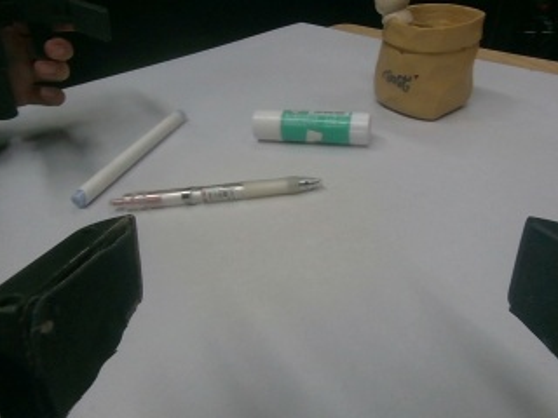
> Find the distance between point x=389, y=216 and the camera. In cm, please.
23.3 centimetres
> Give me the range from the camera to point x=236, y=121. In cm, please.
36.8 centimetres
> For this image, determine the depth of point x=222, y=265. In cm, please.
21.8 centimetres
